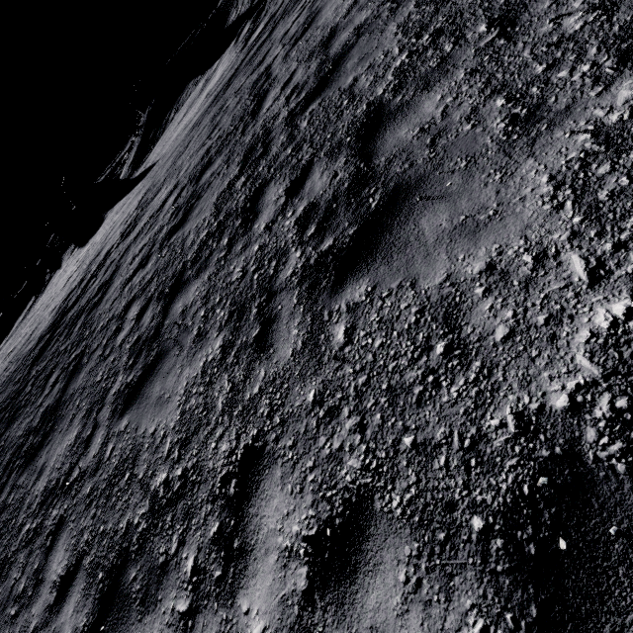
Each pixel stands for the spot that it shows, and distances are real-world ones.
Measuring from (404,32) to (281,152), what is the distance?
2.35m

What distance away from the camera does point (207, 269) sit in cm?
516

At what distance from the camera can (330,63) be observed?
5.69m

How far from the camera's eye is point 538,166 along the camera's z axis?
7.25 ft

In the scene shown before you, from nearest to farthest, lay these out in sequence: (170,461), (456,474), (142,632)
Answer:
(456,474) → (142,632) → (170,461)

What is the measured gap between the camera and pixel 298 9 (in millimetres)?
10219

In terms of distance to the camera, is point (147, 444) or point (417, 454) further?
point (147, 444)

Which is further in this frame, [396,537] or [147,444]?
[147,444]

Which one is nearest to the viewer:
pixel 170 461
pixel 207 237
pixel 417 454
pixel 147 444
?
pixel 417 454

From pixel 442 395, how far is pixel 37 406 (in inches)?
412

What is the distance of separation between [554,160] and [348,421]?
229 cm

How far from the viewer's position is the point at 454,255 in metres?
2.33

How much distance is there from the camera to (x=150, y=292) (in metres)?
6.49

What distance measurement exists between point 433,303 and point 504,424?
2.98 ft

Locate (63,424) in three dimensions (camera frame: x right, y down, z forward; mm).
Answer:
(-5115, 2192, 6406)

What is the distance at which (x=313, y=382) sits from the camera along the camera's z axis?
105 inches

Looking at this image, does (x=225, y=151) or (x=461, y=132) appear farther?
(x=225, y=151)

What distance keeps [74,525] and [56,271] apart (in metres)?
39.5

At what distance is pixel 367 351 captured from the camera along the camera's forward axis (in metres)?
2.44

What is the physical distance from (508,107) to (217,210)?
492cm

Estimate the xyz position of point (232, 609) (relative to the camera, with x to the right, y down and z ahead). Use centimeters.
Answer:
(-58, 205, 221)

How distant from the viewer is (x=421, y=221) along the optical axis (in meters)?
2.67

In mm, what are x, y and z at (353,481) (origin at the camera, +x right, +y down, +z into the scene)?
(241, 1069, 2055)
